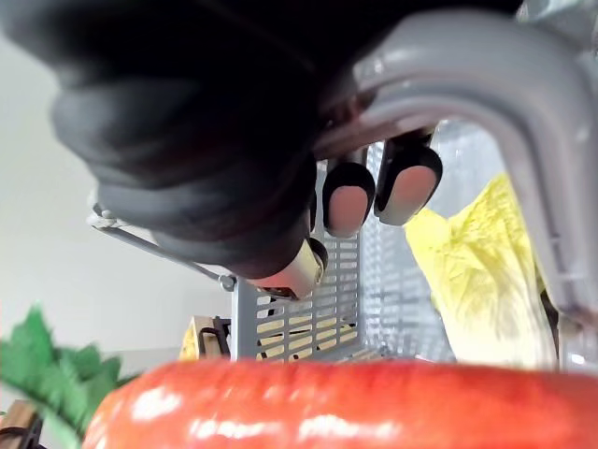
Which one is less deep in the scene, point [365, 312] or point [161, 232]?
Of point [365, 312] and point [161, 232], the camera is closer to point [161, 232].
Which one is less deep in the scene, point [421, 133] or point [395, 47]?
Of point [421, 133] and point [395, 47], the camera is closer to point [395, 47].
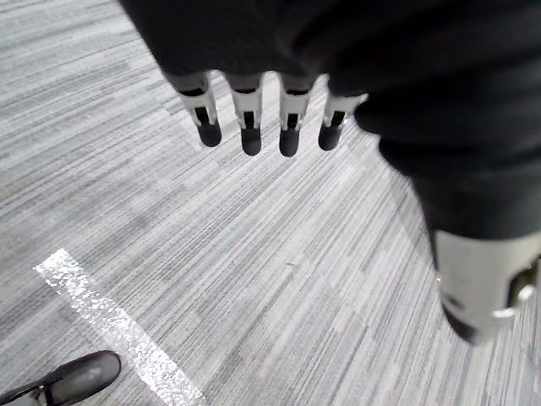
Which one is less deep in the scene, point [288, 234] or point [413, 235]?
Of point [288, 234] and point [413, 235], the camera is closer to point [288, 234].
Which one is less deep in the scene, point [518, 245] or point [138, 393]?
Of point [518, 245] and point [138, 393], the camera is closer to point [518, 245].
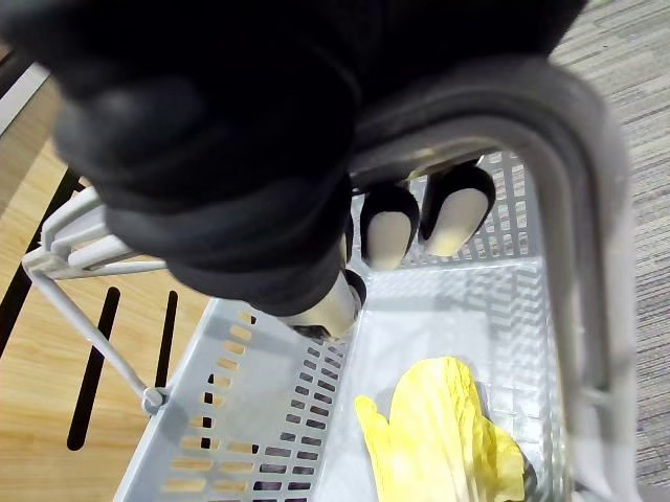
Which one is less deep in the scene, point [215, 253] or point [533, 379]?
Of point [215, 253] and point [533, 379], the camera is closer to point [215, 253].
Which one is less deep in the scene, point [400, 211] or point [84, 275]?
Of point [400, 211] and point [84, 275], the camera is closer to point [400, 211].
